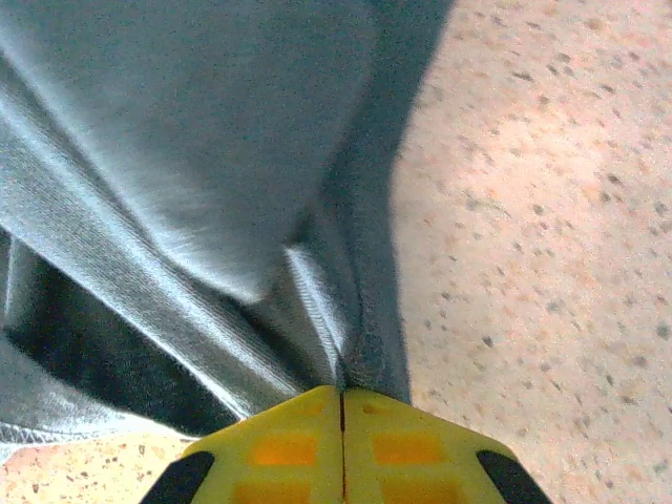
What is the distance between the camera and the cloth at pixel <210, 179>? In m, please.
0.097 m
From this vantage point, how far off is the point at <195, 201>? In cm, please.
9.5 cm
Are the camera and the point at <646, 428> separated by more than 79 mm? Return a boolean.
true
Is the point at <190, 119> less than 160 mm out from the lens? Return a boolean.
true
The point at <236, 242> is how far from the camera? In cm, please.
9.9 cm
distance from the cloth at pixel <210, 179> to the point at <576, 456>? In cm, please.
12.6 cm
